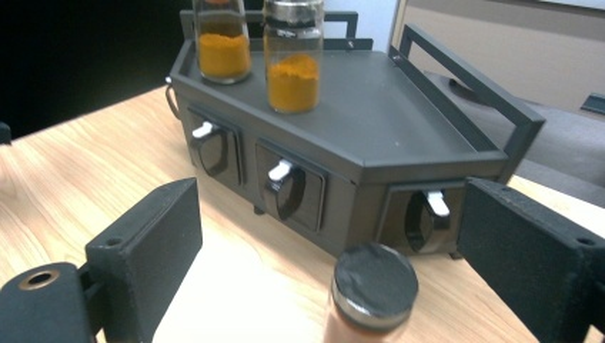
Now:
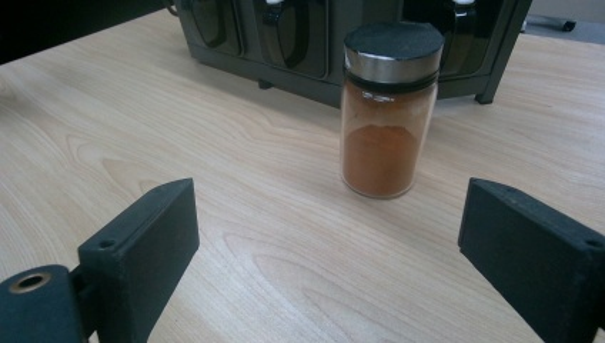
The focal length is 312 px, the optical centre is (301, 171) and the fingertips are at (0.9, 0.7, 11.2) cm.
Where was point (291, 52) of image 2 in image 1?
[286, 199]
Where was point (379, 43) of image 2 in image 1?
[363, 285]
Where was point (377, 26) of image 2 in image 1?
[364, 252]
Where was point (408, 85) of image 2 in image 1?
[384, 327]
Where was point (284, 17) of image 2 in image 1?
[284, 187]
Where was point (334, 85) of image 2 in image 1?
[326, 239]
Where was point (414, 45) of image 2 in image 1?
[392, 295]
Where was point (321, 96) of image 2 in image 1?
[312, 238]
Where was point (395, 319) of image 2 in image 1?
out of view
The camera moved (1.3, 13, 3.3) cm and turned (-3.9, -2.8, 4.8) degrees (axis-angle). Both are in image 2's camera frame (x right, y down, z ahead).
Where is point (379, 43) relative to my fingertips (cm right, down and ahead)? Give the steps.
Match in image 1: (363, 285)
Lens distortion: small
Corrected for the turn = (363, 285) rotated by (3.9, 2.8, -4.8) degrees = (386, 257)
Parallax in y = 257 - 43 = 214 px
Pixels from centre = 257 - 171 = 86 px
Depth = (focal length * move down - pixels from centre * move ahead) / parallax = (312 * 13 - 86 * 3.3) / 214 = (4056 - 283.8) / 214 = 3772.2 / 214 = 17.6 cm
Right of the camera = (x - centre x) * depth / focal length = (379 - 301) * 17.6 / 312 = 4.4 cm
Down from the camera = (y - centre y) * depth / focal length = (43 - 171) * 17.6 / 312 = -7.2 cm
From the fingertips = (right, down, depth) - fingertips = (4.4, -7.2, 17.6) - (0.9, 0.7, 11.2) = (3.5, -7.9, 6.4) cm
Between the fingers? no
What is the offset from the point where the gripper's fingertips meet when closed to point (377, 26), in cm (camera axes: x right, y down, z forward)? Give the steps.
Match in image 1: (364, 252)
Lens distortion: small
Corrected for the turn = (364, 252) rotated by (3.9, 2.8, -4.8) degrees = (385, 224)
Parallax in y = 224 - 26 = 198 px
Pixels from centre = 224 - 171 = 53 px
Depth = (focal length * move down - pixels from centre * move ahead) / parallax = (312 * 13 - 53 * 3.3) / 198 = (4056 - 174.9) / 198 = 3881.1 / 198 = 19.6 cm
Right of the camera = (x - centre x) * depth / focal length = (377 - 301) * 19.6 / 312 = 4.8 cm
Down from the camera = (y - centre y) * depth / focal length = (26 - 171) * 19.6 / 312 = -9.1 cm
From the fingertips = (right, down, depth) - fingertips = (4.8, -9.1, 19.6) - (0.9, 0.7, 11.2) = (3.9, -9.8, 8.4) cm
Between the fingers? no
